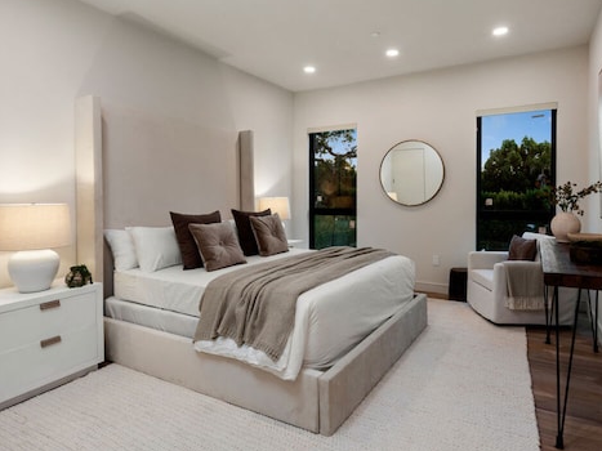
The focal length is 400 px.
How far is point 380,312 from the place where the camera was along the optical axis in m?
2.85

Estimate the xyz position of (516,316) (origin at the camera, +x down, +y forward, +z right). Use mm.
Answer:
(851, 3606, 2018)

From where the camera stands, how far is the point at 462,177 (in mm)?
4747

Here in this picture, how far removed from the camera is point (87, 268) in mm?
3124

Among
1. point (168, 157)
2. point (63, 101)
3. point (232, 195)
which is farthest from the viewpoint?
point (232, 195)

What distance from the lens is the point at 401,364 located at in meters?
2.89

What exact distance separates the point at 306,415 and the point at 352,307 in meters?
0.68

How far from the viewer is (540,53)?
4.21 metres

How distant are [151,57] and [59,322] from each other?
2.52 metres

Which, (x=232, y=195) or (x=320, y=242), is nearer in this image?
(x=232, y=195)

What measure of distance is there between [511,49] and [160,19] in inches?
140

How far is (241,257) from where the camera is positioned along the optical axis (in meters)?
3.36

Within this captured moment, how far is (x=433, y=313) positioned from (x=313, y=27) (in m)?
3.08

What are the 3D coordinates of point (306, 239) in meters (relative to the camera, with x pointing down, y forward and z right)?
(0.20, 6.02, 0.09)

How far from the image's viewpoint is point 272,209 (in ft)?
16.7

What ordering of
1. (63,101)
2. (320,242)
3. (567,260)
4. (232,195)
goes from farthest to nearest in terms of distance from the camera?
(320,242), (232,195), (63,101), (567,260)

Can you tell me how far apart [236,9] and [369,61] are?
1732mm

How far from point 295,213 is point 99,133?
3185 mm

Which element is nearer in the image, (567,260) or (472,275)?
(567,260)

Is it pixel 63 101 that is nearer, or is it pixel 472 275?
pixel 63 101

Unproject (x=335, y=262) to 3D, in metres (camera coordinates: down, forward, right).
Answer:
(0.29, 3.13, 0.28)

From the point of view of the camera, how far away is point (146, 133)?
376 cm

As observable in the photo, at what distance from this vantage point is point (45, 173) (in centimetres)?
314
